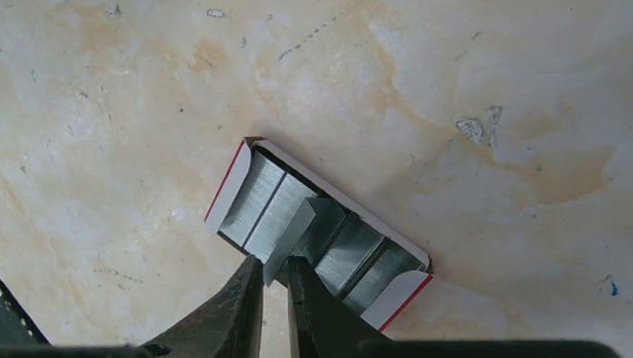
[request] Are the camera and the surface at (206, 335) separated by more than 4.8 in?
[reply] Nope
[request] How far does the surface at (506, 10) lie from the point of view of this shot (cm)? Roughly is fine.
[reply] 11 cm
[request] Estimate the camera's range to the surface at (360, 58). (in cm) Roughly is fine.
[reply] 13 cm
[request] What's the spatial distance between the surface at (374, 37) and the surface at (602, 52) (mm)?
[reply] 55 mm
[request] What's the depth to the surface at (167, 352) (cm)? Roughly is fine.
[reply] 7 cm
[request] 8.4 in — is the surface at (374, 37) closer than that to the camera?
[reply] Yep
